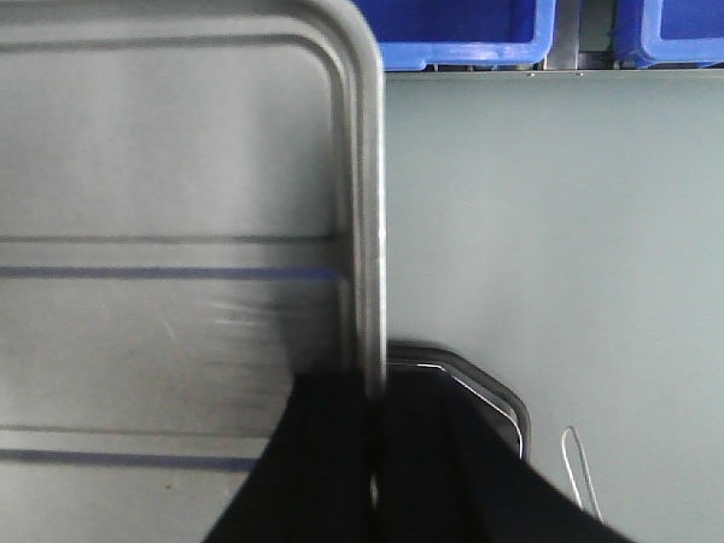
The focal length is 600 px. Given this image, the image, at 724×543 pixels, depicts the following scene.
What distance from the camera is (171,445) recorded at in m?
0.14

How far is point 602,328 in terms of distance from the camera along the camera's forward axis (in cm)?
94.5

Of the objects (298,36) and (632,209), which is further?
(632,209)

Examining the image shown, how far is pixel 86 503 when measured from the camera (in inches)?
5.72

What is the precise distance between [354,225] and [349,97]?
0.079 ft

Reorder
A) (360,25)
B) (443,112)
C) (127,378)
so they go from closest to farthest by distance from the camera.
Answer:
(360,25)
(127,378)
(443,112)

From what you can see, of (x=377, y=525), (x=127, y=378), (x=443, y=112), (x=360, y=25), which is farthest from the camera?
(x=443, y=112)

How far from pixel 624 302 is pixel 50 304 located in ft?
3.08

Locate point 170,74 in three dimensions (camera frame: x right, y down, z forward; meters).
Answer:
(-0.036, -0.038, 0.113)

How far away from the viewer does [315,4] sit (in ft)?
0.34

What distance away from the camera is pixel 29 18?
11.1 cm

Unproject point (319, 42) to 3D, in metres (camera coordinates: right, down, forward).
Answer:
(-0.008, -0.042, 0.108)

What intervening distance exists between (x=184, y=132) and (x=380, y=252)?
45 mm

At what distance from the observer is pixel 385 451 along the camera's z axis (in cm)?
8.9

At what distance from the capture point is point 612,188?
3.001 feet

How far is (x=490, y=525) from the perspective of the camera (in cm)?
6.7

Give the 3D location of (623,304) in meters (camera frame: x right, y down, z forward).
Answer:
(0.410, 0.052, 0.938)

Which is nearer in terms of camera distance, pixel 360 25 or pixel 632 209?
pixel 360 25

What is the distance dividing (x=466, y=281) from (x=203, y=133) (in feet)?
2.84

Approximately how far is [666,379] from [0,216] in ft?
3.33

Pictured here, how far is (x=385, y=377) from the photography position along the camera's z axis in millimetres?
109

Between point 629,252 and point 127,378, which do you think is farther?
point 629,252

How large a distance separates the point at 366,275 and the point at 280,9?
0.05 m
